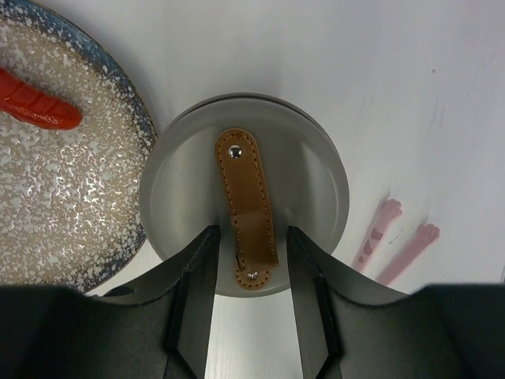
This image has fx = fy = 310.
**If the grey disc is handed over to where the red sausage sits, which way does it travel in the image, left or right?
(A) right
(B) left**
B

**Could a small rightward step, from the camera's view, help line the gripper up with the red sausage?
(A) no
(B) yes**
A

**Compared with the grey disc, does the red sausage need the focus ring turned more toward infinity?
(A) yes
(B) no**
A

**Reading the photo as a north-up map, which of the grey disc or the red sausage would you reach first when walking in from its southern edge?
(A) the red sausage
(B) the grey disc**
B

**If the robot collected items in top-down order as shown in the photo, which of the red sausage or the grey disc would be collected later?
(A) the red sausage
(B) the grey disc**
B

